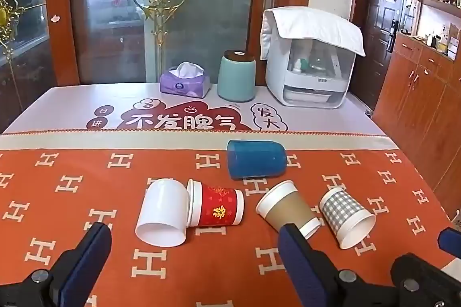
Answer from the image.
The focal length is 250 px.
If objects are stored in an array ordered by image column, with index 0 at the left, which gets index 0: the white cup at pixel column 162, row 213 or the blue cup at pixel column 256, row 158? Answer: the white cup
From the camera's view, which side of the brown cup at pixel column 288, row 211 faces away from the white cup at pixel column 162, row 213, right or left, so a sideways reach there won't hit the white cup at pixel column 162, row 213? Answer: right
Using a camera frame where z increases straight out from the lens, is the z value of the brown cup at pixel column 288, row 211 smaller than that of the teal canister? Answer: yes
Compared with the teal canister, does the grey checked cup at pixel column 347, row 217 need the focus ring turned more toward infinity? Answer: no
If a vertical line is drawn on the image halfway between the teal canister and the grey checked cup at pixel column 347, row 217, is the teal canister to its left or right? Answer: left
